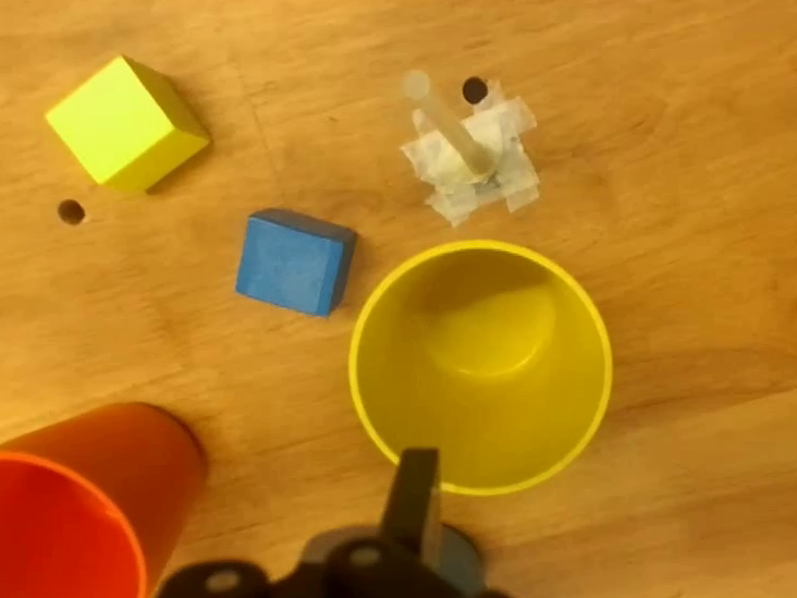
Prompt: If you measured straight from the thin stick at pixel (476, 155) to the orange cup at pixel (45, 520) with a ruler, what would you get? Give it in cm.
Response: ~22.0 cm

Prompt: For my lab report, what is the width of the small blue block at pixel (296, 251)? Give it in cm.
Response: ~3.6 cm

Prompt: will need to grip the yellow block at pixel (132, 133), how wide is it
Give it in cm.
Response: ~4.0 cm

